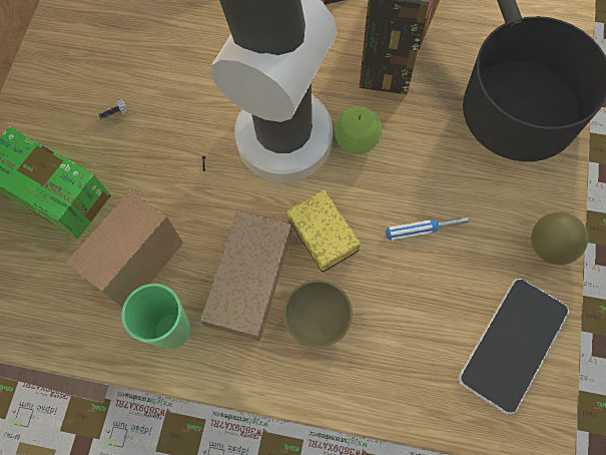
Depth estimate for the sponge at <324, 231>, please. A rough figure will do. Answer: 0.79 meters
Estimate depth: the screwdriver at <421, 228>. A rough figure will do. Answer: 0.80 meters
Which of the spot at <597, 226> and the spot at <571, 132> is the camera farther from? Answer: The spot at <597, 226>
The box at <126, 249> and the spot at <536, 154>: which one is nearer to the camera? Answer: The box at <126, 249>
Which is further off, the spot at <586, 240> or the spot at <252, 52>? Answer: The spot at <586, 240>
